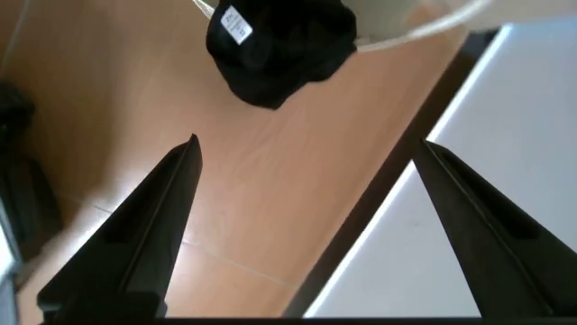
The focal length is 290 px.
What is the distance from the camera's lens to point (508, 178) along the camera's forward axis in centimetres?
47.9

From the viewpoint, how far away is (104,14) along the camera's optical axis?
58.4 cm

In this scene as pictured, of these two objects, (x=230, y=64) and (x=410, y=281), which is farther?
(x=410, y=281)

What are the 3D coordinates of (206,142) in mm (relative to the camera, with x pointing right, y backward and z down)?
(-186, -675, -46)

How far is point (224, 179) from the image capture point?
0.70 metres

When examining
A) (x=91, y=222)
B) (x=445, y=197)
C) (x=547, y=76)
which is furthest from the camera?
(x=91, y=222)

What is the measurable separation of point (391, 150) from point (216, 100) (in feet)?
1.45

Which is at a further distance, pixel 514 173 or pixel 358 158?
pixel 358 158

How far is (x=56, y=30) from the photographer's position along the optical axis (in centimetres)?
58.1

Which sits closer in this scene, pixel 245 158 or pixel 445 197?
pixel 445 197

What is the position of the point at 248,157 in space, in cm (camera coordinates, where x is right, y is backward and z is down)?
(-9.3, -69.9, -1.2)

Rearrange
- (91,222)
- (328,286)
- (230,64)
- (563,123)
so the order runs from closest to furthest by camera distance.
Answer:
(230,64), (563,123), (91,222), (328,286)

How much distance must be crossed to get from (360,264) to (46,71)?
0.81 metres

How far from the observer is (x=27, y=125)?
615 mm

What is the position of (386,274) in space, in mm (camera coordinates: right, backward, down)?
(210, -628, 239)

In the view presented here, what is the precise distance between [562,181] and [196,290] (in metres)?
0.79

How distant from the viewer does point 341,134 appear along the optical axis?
71.4 cm

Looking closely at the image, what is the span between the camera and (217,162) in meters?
0.69

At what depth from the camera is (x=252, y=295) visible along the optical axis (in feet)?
2.63

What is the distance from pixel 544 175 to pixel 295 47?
41.0cm

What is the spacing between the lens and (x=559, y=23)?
20.48 inches

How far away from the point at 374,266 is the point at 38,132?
0.80 m
